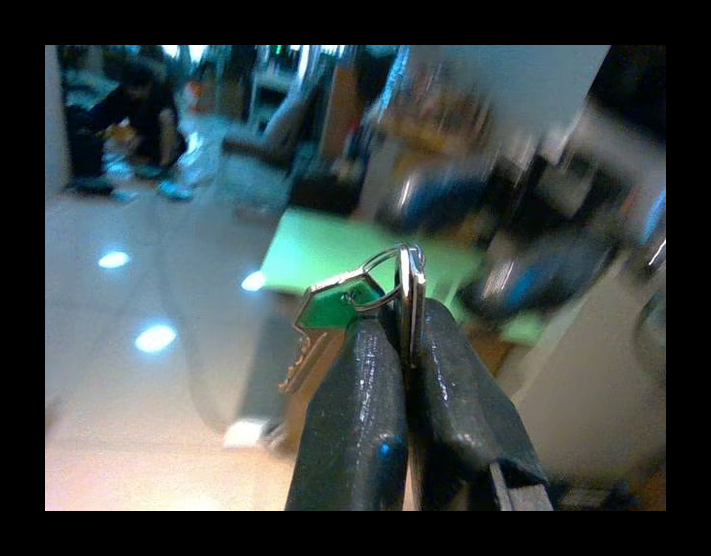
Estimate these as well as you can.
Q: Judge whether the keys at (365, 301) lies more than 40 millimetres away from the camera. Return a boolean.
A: true
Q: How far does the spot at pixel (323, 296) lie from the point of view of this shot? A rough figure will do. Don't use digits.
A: one hundred fourteen millimetres
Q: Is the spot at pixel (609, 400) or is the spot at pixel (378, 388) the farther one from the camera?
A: the spot at pixel (609, 400)
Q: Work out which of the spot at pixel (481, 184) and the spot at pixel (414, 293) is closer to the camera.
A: the spot at pixel (414, 293)
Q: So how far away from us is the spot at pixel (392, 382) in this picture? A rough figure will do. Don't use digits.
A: sixty-six millimetres
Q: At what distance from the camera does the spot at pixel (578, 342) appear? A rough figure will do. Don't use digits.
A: eight hundred forty-six millimetres
